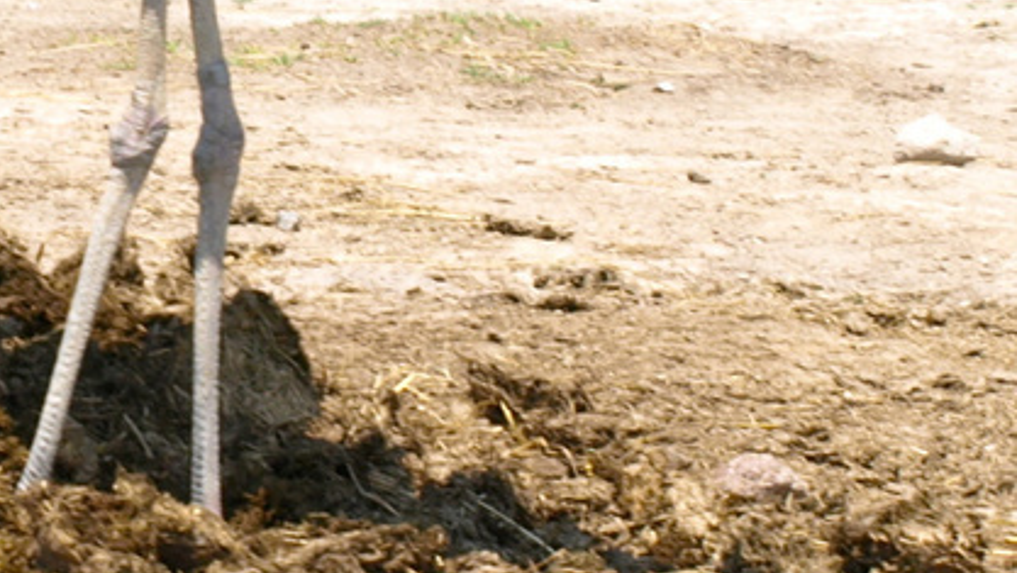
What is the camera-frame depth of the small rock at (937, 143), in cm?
1244.5
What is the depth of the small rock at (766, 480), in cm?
881.2
